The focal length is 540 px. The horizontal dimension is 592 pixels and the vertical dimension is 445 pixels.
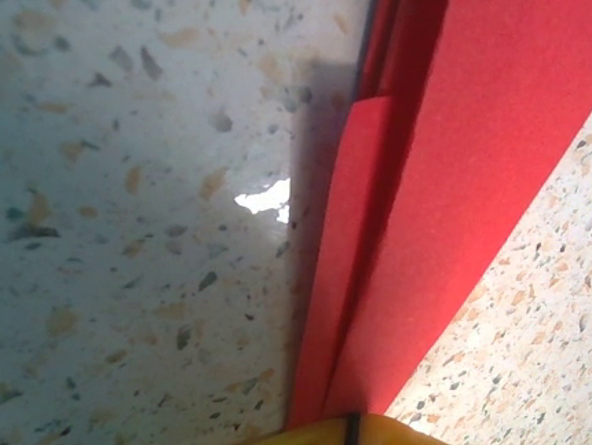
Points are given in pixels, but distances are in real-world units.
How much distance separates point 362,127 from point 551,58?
0.030 m

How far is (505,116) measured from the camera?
71 mm

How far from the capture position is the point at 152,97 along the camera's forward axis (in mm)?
53

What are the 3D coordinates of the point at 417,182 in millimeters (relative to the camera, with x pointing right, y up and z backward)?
(15, 5, -67)

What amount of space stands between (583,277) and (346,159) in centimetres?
7.6

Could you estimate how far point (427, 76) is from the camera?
0.199 ft

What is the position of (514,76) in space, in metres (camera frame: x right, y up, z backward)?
(0.028, 0.019, -0.068)

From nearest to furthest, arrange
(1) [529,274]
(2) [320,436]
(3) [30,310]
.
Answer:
(3) [30,310] < (2) [320,436] < (1) [529,274]

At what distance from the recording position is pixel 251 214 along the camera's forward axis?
6.4 centimetres

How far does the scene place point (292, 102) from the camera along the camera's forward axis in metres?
0.060

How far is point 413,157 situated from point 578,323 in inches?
3.22

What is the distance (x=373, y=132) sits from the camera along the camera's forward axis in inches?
2.46

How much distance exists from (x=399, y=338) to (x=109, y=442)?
43 mm

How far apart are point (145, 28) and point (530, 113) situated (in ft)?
0.171

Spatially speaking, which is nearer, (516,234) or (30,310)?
(30,310)

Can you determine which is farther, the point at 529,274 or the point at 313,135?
the point at 529,274

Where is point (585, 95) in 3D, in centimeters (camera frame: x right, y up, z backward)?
(4.4, 1.9, -7.9)

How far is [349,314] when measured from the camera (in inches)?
2.89

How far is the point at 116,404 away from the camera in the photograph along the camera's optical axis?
0.217 feet

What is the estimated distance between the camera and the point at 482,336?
0.330 feet

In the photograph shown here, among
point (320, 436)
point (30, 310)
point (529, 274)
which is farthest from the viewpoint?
point (529, 274)

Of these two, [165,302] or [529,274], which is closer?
[165,302]

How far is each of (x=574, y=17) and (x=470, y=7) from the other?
2.1cm
